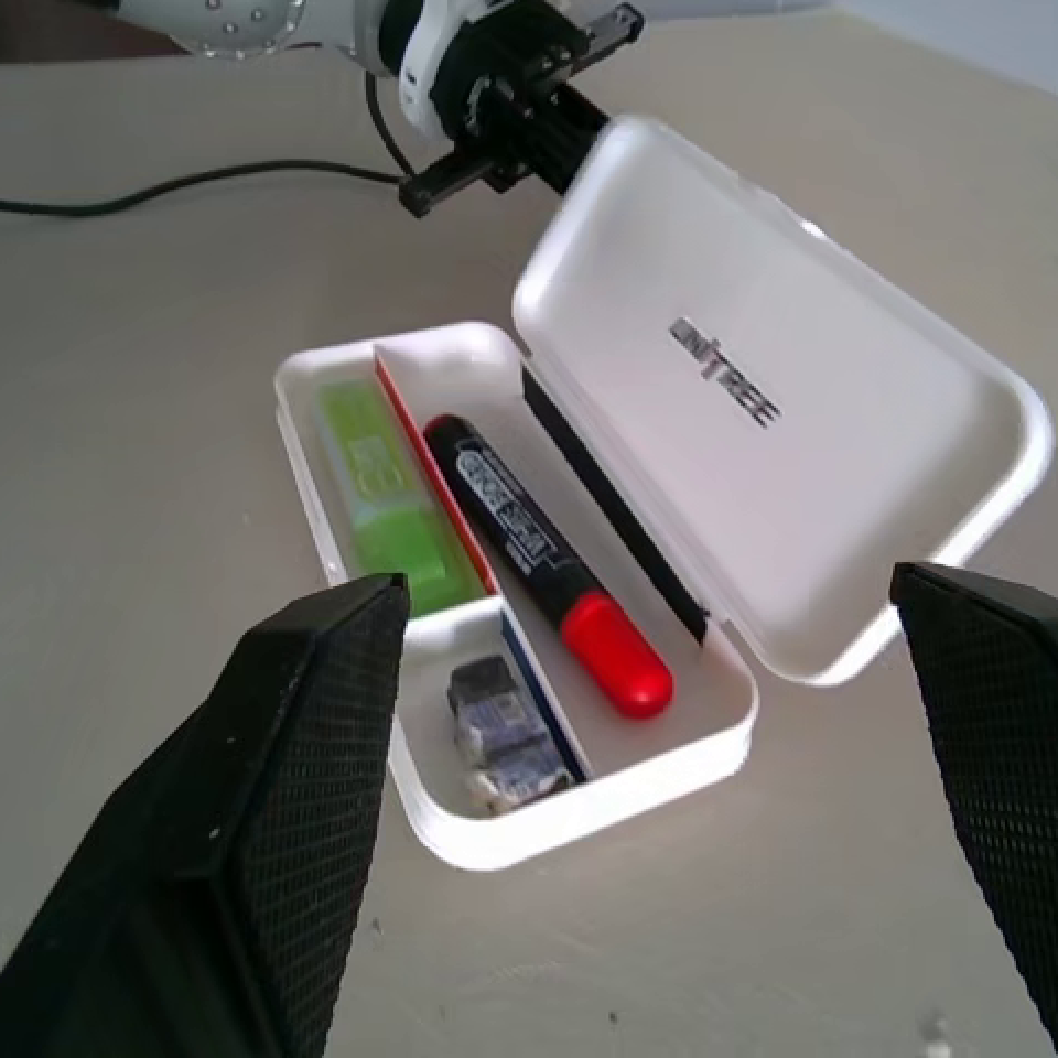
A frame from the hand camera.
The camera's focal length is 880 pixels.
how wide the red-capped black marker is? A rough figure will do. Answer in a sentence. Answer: Edge to edge, the red-capped black marker spans 16 mm.
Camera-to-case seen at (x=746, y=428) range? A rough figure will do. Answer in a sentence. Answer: The estimated depth of the case seen at (x=746, y=428) from the camera is 240 mm.
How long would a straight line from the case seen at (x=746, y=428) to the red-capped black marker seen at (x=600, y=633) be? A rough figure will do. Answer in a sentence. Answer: The real-world distance between the case seen at (x=746, y=428) and the red-capped black marker seen at (x=600, y=633) is approximately 70 mm.
